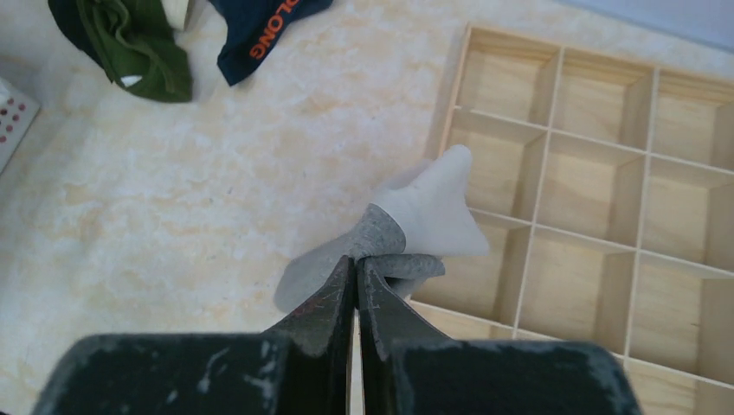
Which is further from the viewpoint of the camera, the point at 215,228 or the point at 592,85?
the point at 592,85

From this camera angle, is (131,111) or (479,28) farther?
(131,111)

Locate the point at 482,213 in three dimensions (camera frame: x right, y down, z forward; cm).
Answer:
(12.5, 0.3, 40.7)

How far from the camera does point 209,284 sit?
42.7cm

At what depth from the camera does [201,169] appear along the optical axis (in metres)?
0.455

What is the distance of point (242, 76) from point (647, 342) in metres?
0.562

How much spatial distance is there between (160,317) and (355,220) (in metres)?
0.246

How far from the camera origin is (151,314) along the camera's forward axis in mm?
421

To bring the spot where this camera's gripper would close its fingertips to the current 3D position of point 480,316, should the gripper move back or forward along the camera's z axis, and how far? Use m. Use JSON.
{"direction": "forward", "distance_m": 0.266}

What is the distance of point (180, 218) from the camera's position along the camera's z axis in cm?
44.3

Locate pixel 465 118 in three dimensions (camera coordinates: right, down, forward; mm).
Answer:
(114, -107, 435)

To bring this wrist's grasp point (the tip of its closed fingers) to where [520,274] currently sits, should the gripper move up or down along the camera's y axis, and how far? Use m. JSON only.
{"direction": "down", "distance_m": 0.046}

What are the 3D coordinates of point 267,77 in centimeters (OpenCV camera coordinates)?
(-12.8, -17.1, 48.1)

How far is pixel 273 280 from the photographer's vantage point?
16.81 inches

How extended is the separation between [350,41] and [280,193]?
0.730ft

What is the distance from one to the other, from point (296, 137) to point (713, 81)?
0.492 m

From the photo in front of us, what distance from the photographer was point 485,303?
0.417 metres

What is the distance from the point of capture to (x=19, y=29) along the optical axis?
0.498m

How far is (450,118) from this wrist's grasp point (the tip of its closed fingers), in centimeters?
30.6

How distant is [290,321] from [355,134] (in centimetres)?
39.9

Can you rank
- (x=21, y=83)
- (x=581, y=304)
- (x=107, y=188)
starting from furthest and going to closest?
(x=21, y=83) → (x=107, y=188) → (x=581, y=304)

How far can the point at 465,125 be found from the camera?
451 mm

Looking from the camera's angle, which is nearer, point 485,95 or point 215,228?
point 215,228

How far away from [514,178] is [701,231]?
0.223m

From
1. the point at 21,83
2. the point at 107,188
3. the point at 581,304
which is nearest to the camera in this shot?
the point at 581,304

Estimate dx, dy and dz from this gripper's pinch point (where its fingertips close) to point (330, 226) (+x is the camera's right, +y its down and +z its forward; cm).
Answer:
(-4.0, -0.1, 29.1)

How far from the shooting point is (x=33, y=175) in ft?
1.494
